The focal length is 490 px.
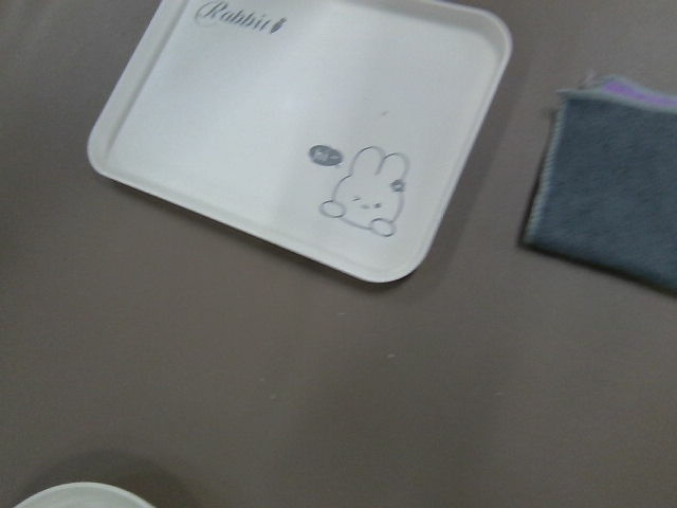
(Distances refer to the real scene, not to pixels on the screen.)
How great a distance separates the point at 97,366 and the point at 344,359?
0.638 ft

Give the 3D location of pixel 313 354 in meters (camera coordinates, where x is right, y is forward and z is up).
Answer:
(-0.019, 0.347, -0.072)

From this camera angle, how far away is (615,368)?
30.7 cm

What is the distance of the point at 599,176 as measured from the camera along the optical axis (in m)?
0.328

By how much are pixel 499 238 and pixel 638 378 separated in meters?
0.121

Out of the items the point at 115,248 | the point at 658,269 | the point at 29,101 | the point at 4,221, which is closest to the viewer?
the point at 658,269

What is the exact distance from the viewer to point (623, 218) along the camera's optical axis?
31.8cm

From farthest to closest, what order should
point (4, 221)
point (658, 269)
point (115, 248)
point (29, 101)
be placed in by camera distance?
point (29, 101) > point (4, 221) > point (115, 248) > point (658, 269)

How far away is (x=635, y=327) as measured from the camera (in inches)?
12.20

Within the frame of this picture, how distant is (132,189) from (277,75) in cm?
15.5

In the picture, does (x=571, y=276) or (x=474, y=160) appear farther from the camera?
(x=474, y=160)

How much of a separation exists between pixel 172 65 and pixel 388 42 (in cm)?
19.2

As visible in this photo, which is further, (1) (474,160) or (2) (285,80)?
(2) (285,80)

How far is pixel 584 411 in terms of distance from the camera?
11.99 inches

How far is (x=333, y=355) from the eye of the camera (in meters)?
0.344

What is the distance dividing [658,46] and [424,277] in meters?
0.238

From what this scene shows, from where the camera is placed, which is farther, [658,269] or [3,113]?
[3,113]

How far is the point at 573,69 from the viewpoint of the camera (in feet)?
1.176

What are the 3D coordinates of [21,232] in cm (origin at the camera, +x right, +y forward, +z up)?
(-27.7, 42.5, 1.8)

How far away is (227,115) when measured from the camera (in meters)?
0.410

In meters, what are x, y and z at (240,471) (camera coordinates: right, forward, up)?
(-0.068, 0.338, -0.151)

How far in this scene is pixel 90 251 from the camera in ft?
1.331

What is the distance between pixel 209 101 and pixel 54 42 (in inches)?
7.50
